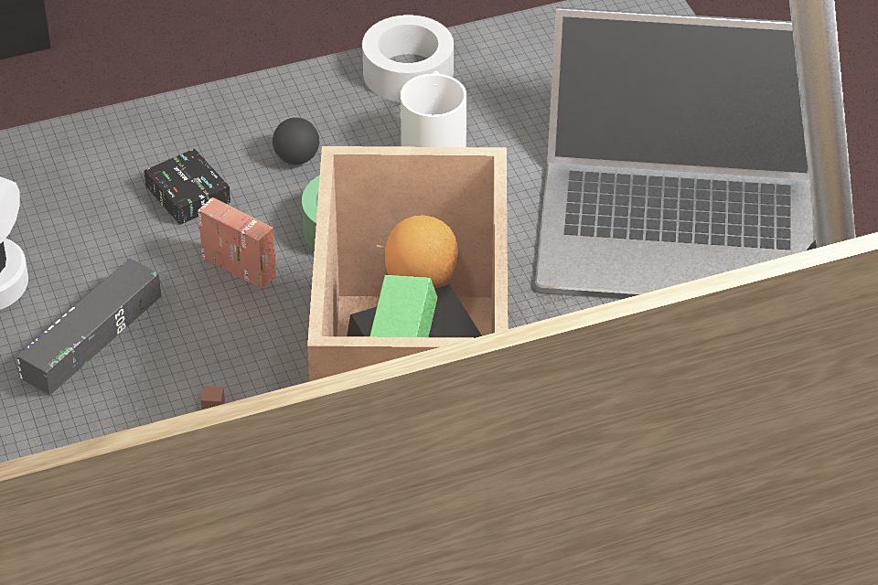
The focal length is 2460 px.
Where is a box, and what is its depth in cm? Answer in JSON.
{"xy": [89, 326], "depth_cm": 272.4}
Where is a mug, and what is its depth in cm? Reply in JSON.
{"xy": [433, 111], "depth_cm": 298.1}
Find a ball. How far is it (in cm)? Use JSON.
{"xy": [295, 141], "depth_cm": 292.9}
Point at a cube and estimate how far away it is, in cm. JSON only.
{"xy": [212, 397], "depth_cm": 267.1}
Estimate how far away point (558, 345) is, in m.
2.189
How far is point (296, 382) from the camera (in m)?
2.716
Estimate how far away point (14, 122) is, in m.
4.434
